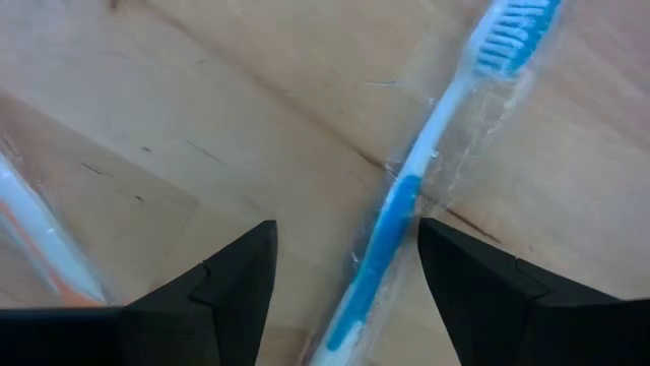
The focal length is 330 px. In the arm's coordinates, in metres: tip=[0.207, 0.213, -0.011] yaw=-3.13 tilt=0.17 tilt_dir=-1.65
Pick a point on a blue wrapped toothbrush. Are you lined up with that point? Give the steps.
Blue wrapped toothbrush: at (406, 198)
Going straight down, the gripper lands at: (355, 236)
Error right in the picture ≈ 0.015 m
Error up in the picture ≈ 0.014 m
Picture right, in the arm's axes = (cos(yaw), sin(yaw)) = (cos(-3.13), sin(-3.13)) = (-1.000, -0.012)
Picture up, in the arm's axes = (-sin(yaw), cos(yaw)) = (0.012, -1.000)
Move = error right * picture right + error up * picture up = 0.015 * (-1.000, -0.012) + 0.014 * (0.012, -1.000) = (-0.015, -0.014) m
Goal = tip + move = (0.207, 0.213) + (-0.015, -0.014) = (0.192, 0.199) m
Length of the move = sqrt((-0.015)^2 + (-0.014)^2) = 0.021 m
Lined up (within 0.02 m)? 0.021 >= 0.02, so no
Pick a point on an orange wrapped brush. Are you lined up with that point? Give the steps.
Orange wrapped brush: at (41, 244)
Going straight down, the gripper lands at: (355, 236)
Error right in the picture ≈ -0.099 m
Error up in the picture ≈ -0.001 m
Picture right, in the arm's axes = (cos(yaw), sin(yaw)) = (cos(-3.13), sin(-3.13)) = (-1.000, -0.012)
Picture up, in the arm's axes = (-sin(yaw), cos(yaw)) = (0.012, -1.000)
Move = error right * picture right + error up * picture up = -0.099 * (-1.000, -0.012) + (-0.001) * (0.012, -1.000) = (0.099, 0.002) m
Goal = tip + move = (0.207, 0.213) + (0.099, 0.002) = (0.306, 0.215) m
Length of the move = sqrt(0.099^2 + 0.002^2) = 0.099 m
Lined up (within 0.02 m)? 0.099 >= 0.02, so no
